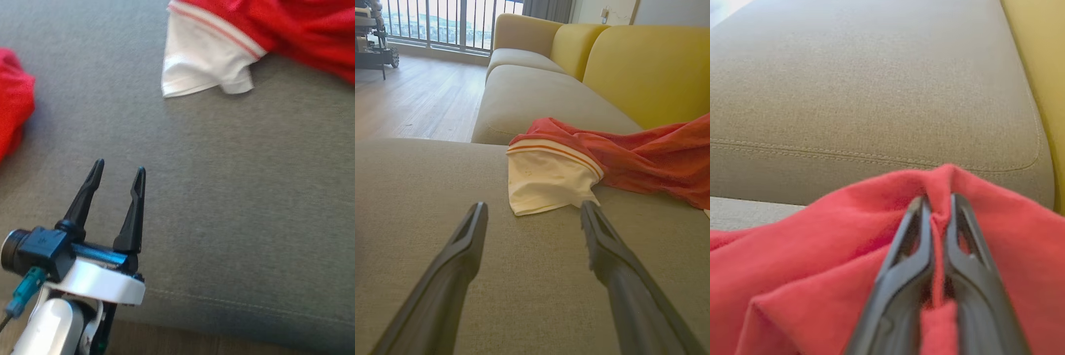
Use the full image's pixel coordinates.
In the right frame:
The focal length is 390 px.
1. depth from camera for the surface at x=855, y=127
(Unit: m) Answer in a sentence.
The surface at x=855, y=127 sits 0.497 m from the camera.
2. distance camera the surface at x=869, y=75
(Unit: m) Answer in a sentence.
The camera is separated from the surface at x=869, y=75 by 0.577 m.
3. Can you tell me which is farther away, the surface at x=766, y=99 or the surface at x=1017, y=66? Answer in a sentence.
In terms of distance to the camera, between the surface at x=766, y=99 and the surface at x=1017, y=66 the larger belongs to the surface at x=1017, y=66.
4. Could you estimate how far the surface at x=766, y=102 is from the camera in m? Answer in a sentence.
In this image, the depth of the surface at x=766, y=102 is roughly 0.516 m.
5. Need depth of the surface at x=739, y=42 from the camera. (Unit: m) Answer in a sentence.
The distance between the lens and the surface at x=739, y=42 is 0.639 m.
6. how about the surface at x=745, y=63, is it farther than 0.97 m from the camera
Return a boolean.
False
